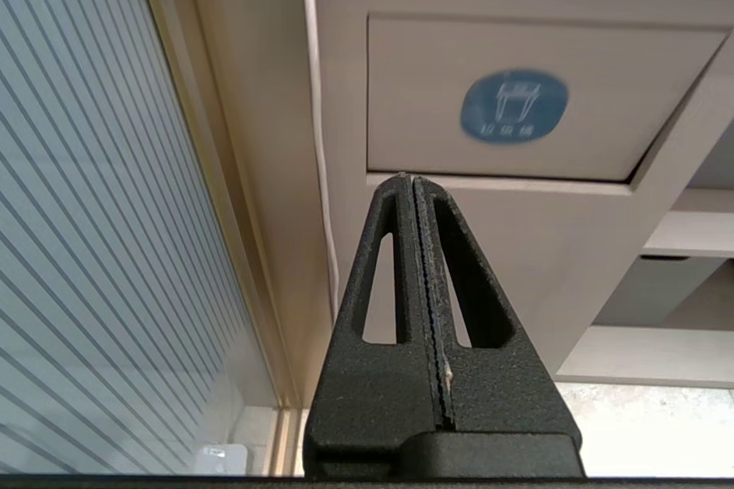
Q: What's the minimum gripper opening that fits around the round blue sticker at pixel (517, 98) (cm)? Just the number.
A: 9.6
